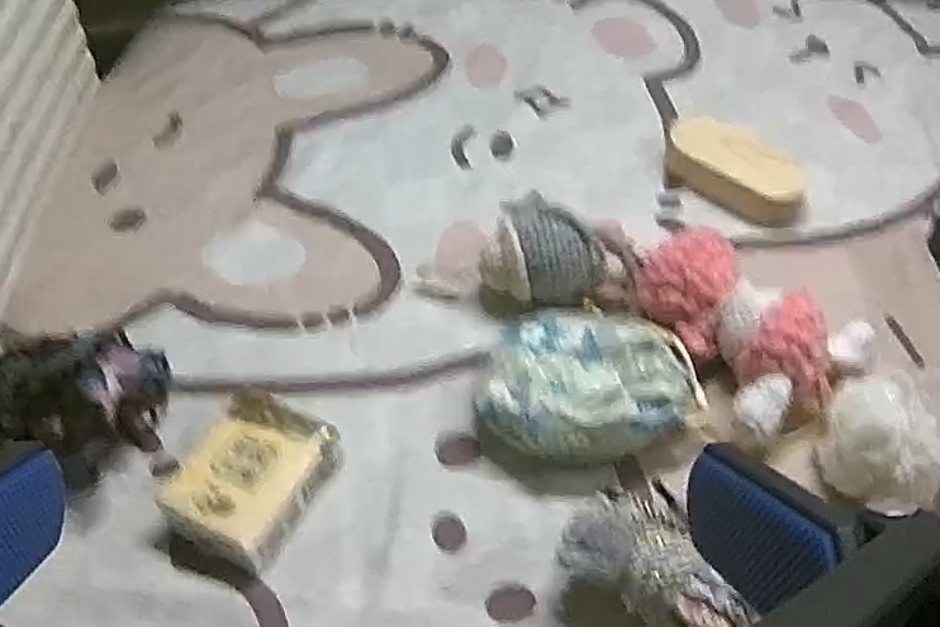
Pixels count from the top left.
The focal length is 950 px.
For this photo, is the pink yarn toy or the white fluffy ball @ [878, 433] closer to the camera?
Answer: The white fluffy ball
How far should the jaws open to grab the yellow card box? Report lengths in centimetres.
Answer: Around 6.0 cm
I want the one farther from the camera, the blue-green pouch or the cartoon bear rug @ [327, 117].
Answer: The cartoon bear rug
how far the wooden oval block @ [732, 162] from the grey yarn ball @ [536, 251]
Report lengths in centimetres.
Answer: Around 15.4 cm
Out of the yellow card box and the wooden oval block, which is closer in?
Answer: The yellow card box
